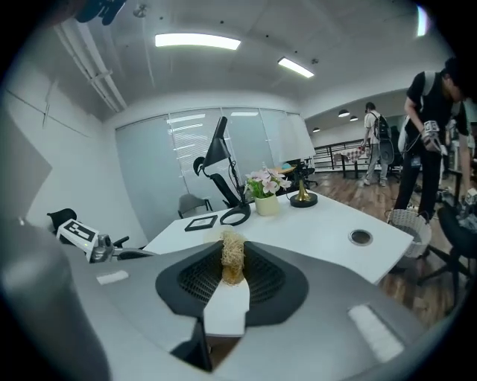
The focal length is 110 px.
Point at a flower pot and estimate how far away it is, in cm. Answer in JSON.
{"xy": [267, 207], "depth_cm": 47.1}
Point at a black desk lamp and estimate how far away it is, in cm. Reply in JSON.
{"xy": [218, 152], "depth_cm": 45.7}
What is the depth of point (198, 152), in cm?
207.5
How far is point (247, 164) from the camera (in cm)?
251.8
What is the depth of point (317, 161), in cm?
358.5
